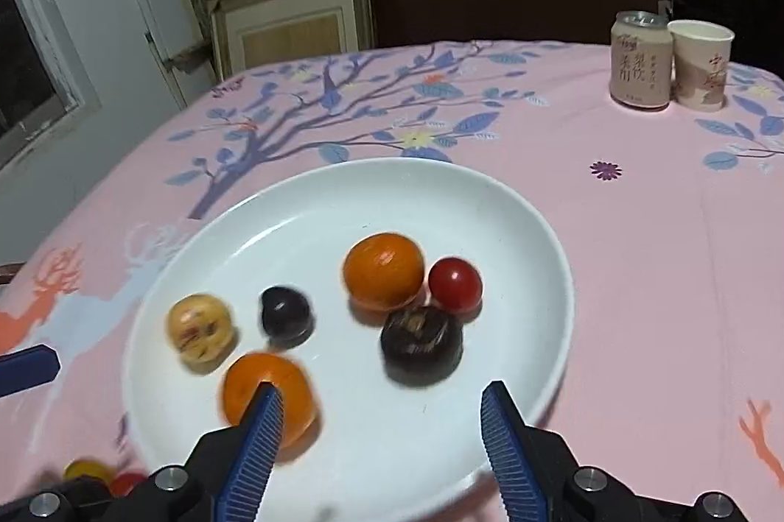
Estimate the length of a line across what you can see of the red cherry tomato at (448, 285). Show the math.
True span ≈ 2.8 cm
Edge pixels: (428, 285), (482, 285)
Span in the image = 482 - 428 = 54 px
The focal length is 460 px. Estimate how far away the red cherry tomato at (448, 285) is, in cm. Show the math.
Depth = focal length × true span / span in the image = 460 × 2.8 / 54 = 23.9 cm
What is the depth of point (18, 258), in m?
1.04
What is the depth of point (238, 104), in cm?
59.2
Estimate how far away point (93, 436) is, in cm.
24.4
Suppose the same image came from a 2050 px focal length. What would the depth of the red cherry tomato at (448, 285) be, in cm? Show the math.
Depth = focal length × true span / span in the image = 2050 × 2.8 / 54 = 106.3 cm
